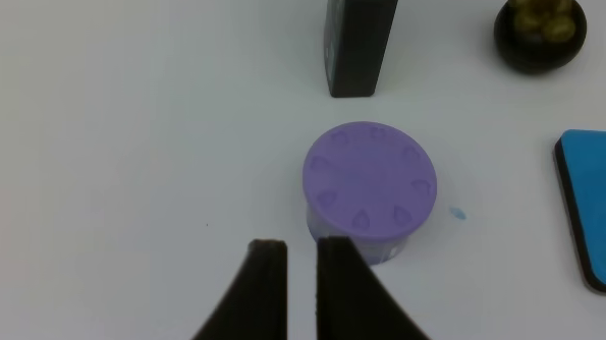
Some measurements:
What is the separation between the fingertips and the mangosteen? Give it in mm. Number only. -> 360
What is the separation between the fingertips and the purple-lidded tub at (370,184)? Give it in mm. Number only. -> 229
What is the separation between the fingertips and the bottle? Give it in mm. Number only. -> 277
